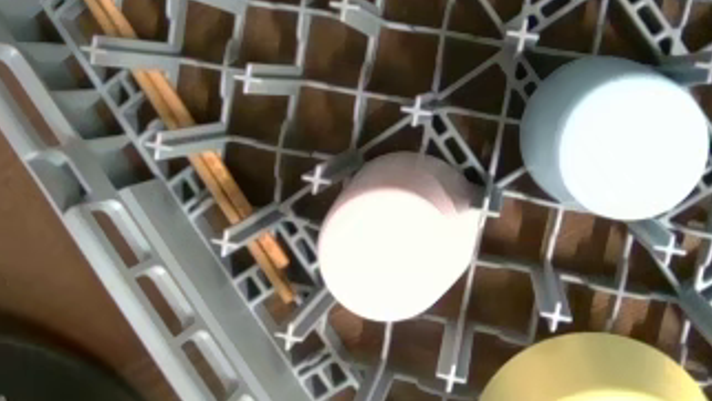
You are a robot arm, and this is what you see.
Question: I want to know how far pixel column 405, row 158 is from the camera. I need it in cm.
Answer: Around 35.3 cm

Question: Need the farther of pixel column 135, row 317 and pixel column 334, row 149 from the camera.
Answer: Pixel column 334, row 149

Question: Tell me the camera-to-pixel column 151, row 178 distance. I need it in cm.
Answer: Around 41.8 cm

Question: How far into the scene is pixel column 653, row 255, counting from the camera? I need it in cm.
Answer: Around 37.3 cm

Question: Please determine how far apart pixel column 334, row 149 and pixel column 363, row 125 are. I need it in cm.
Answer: Around 2.2 cm

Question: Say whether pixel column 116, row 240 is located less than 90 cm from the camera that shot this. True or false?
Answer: True

